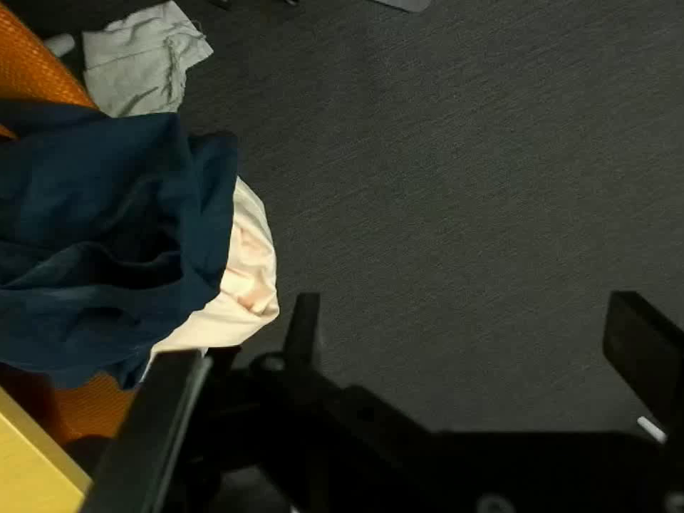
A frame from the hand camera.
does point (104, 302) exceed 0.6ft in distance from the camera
Yes
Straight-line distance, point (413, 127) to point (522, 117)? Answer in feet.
Approximately 1.0ft
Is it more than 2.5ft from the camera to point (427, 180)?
Yes
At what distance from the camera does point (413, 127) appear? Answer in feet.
Approximately 4.3ft
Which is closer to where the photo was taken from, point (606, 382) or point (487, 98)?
Point (487, 98)
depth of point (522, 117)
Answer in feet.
Approximately 4.4ft
